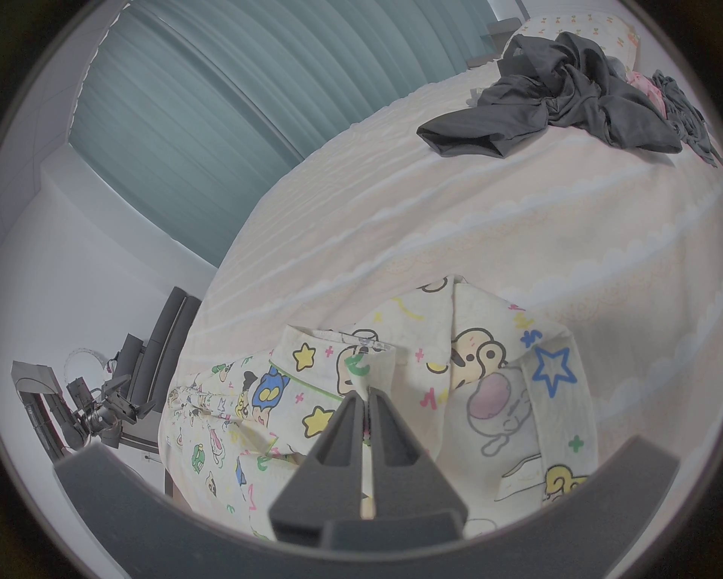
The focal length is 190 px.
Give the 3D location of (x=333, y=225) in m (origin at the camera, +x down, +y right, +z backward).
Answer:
(-0.098, -0.042, -0.286)

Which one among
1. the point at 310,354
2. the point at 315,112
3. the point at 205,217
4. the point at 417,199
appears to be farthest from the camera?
the point at 205,217

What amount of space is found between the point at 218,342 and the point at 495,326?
1.470ft

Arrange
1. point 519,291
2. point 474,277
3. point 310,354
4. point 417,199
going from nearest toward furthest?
point 519,291 → point 474,277 → point 310,354 → point 417,199

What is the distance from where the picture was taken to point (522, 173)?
135 millimetres

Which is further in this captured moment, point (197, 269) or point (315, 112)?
point (197, 269)

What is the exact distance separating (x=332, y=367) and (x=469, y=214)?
0.167m

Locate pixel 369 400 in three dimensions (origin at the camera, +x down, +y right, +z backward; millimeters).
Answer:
(47, 4, -76)

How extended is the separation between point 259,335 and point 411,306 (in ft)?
0.739

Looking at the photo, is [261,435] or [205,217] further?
[205,217]

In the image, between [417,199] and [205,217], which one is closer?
[417,199]

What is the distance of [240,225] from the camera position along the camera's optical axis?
5.431ft

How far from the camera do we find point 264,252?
424 mm

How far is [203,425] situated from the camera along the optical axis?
0.633 feet

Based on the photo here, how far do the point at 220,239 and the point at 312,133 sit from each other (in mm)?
1446

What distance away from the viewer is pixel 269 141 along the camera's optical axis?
107.5 centimetres

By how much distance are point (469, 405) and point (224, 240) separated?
2.327 meters

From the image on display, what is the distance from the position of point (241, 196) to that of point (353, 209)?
166.4cm

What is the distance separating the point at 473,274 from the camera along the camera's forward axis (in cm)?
12.4

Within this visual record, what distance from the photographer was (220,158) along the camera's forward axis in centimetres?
110.4

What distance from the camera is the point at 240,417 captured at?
0.163 metres

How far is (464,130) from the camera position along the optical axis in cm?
17.3

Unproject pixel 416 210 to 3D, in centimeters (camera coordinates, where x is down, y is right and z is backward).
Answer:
(-8.5, 5.9, -19.4)
